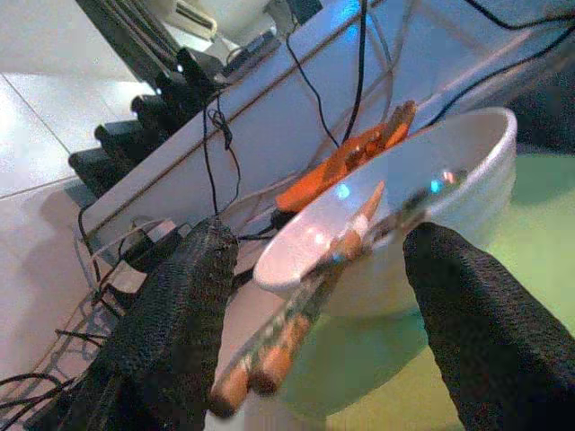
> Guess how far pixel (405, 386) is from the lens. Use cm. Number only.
15.7
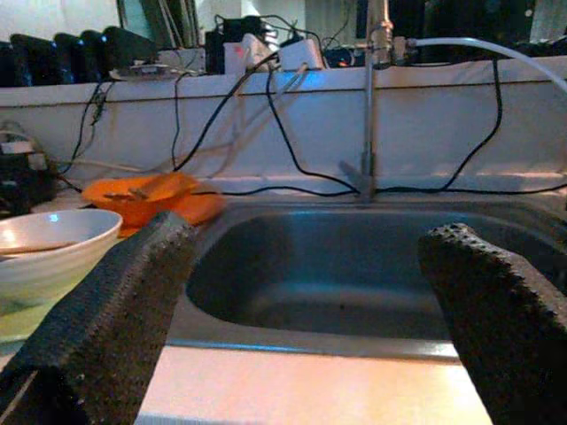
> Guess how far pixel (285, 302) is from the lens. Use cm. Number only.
62.3
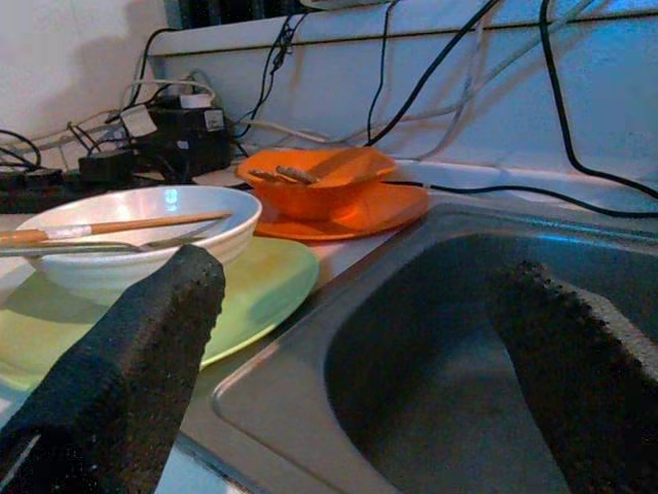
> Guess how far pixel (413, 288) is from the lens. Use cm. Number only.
37.9
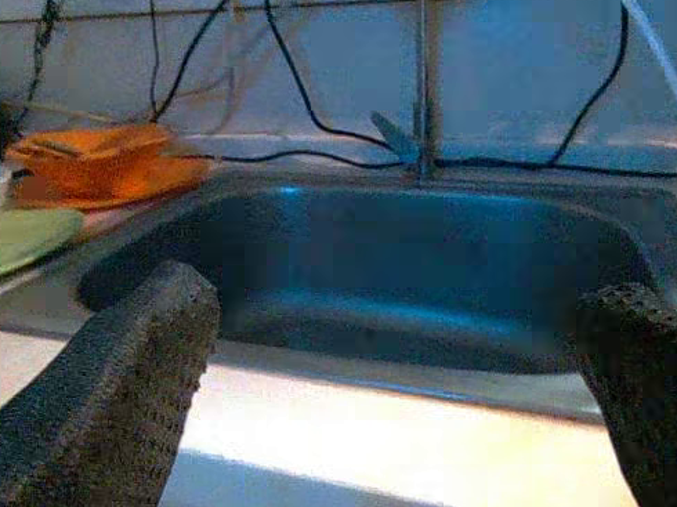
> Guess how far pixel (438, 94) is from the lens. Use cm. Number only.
64.6
